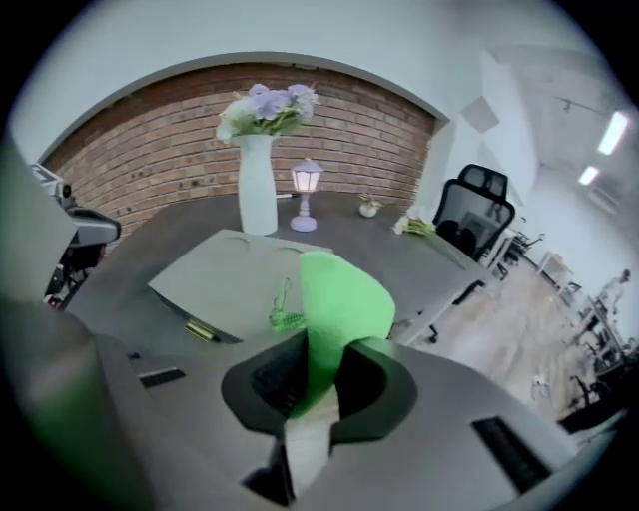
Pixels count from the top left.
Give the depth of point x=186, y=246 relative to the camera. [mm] 310
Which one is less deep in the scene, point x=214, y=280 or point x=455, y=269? point x=214, y=280
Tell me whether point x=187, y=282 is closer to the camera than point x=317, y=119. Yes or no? yes
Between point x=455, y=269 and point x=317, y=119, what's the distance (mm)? 887
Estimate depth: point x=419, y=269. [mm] 318
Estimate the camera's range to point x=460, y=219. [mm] 785
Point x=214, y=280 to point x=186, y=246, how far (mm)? 254
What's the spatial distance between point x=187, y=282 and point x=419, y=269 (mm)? 441
